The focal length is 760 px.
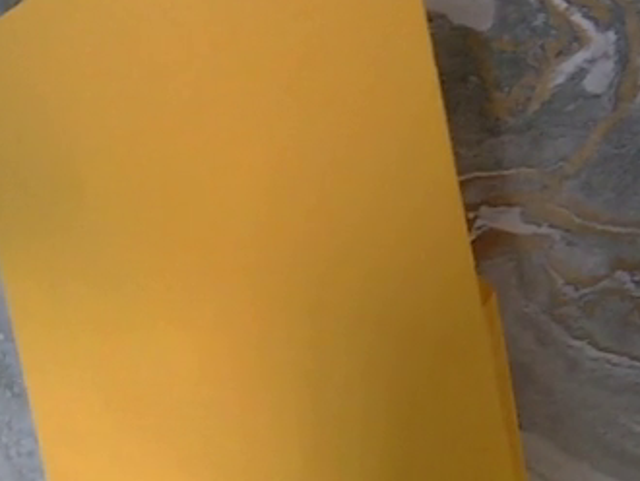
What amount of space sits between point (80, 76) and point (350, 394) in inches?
2.68

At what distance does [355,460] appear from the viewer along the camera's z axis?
10.7 cm

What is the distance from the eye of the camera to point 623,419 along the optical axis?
0.100m

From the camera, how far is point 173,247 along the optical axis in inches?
4.75

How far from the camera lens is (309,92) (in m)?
0.107

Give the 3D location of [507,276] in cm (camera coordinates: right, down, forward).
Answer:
(2.6, 0.5, 10.6)

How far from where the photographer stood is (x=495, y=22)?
0.106 meters

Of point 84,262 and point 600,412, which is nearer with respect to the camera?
point 600,412

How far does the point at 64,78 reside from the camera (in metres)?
0.129

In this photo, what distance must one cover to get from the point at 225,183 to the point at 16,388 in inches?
2.55

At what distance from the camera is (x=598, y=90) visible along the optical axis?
101 mm

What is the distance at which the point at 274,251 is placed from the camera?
0.366 feet

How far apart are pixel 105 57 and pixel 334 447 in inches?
2.79

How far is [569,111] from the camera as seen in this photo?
102mm

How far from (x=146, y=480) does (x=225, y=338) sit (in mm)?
32

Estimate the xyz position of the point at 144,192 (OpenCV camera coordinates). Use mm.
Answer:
(-28, -7, 123)

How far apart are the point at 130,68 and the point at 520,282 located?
68 millimetres

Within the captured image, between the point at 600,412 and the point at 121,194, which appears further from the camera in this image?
the point at 121,194

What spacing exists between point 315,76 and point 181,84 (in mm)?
23

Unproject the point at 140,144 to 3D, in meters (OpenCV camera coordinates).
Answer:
(-0.028, -0.015, 0.122)

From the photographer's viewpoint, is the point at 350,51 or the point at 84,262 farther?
the point at 84,262
